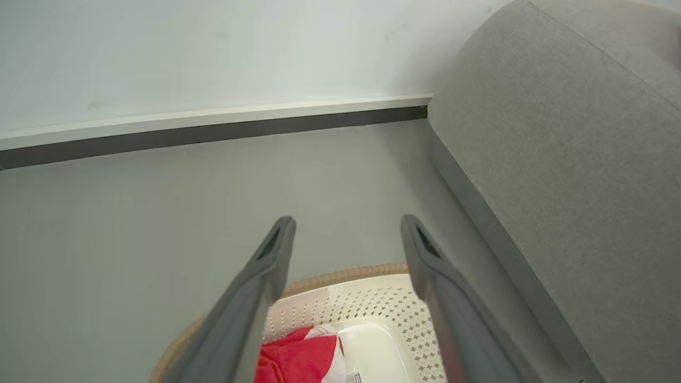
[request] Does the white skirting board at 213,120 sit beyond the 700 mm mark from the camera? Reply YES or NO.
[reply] NO
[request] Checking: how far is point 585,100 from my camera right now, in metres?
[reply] ~0.275 m
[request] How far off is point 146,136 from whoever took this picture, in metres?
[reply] ~0.448 m
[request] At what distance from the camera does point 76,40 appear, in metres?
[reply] ~0.307 m
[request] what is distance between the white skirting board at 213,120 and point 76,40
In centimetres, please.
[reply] ~20.1 cm
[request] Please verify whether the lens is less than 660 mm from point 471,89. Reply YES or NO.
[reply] YES
